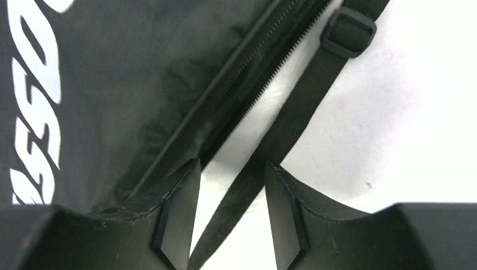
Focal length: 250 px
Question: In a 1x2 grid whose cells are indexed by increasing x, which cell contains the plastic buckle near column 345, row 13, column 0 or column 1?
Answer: column 1

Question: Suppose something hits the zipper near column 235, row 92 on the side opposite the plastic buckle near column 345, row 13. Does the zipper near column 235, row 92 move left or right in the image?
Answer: right

